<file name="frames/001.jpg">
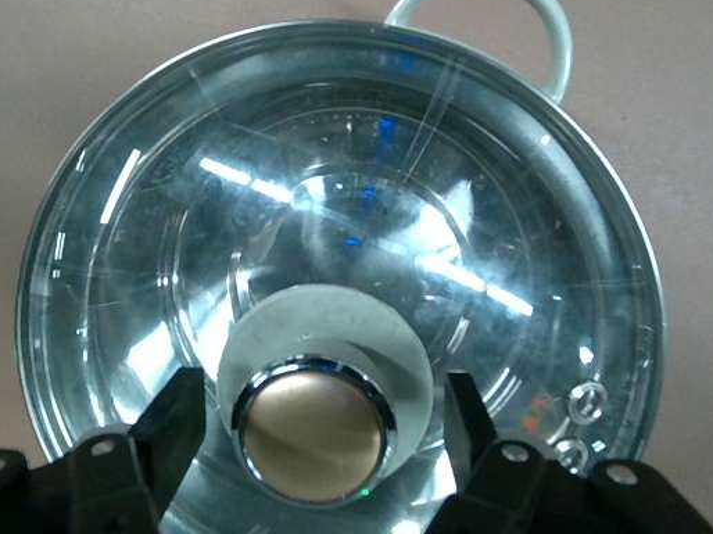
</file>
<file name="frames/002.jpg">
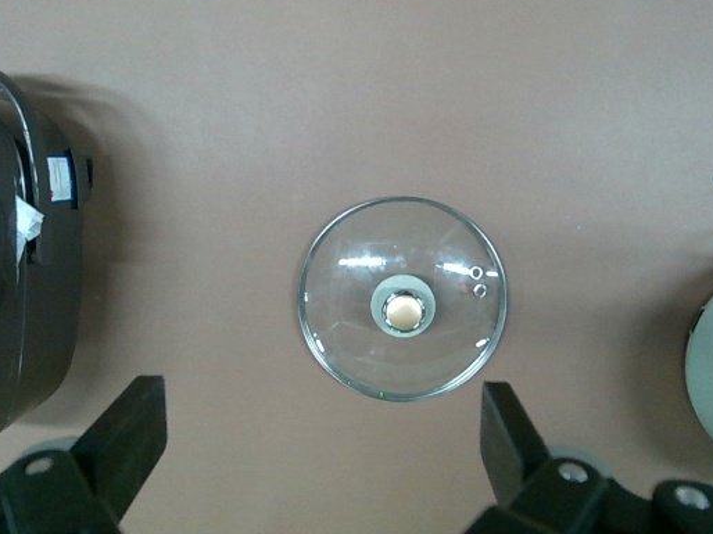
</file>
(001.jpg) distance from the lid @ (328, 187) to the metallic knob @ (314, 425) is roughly 5 inches
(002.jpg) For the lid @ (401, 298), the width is 9 inches.
